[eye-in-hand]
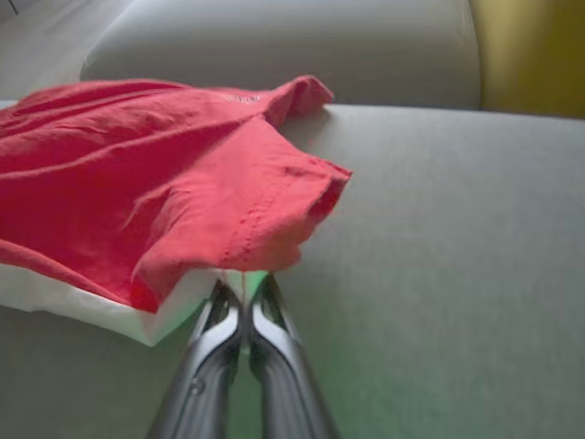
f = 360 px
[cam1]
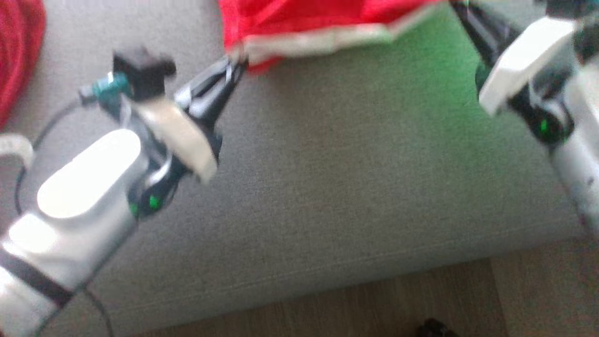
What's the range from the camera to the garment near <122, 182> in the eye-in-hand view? 199 mm
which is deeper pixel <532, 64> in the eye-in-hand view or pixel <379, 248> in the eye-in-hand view Pixel <532, 64> in the eye-in-hand view
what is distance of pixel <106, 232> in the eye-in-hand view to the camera 189 mm
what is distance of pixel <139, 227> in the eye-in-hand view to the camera 189 mm
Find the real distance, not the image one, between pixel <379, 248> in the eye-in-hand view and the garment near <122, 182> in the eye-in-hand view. 150 mm
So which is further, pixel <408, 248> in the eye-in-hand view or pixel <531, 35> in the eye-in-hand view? Pixel <531, 35> in the eye-in-hand view
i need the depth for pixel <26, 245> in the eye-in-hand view 178 mm
